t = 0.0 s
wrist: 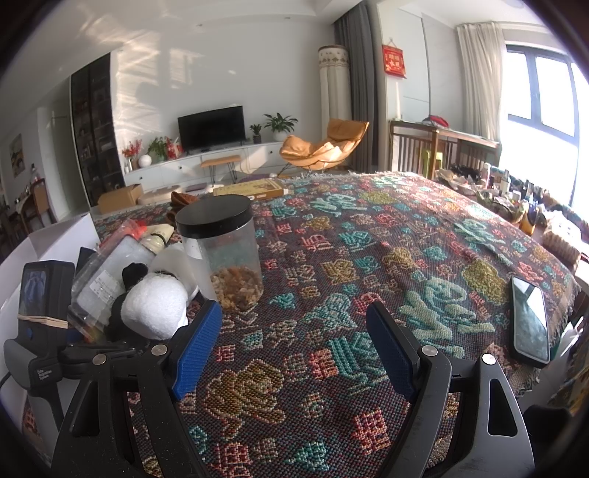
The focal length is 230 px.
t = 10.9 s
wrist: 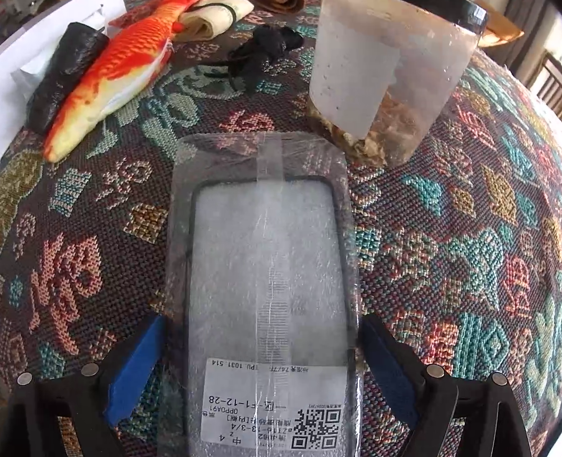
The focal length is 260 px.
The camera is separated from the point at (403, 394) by 66 mm.
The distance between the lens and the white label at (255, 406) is 89 mm.
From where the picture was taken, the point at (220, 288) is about 111 mm away.
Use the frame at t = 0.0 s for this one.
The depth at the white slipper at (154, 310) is 179 mm.
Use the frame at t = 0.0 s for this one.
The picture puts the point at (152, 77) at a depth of 2042 mm.
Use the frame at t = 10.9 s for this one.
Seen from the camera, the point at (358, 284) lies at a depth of 116 mm.
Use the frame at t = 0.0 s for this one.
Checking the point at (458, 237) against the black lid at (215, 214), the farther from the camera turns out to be the point at (458, 237).
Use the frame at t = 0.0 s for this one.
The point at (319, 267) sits 323 mm from the camera.
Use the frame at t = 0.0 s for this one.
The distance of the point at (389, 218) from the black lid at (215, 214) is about 365 mm.
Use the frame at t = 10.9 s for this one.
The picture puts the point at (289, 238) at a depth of 123 mm.
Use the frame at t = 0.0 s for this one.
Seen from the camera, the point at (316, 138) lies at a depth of 2914 mm.
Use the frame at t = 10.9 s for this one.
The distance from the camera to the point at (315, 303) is 111 mm.
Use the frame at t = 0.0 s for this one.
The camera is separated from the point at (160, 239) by 375 mm.
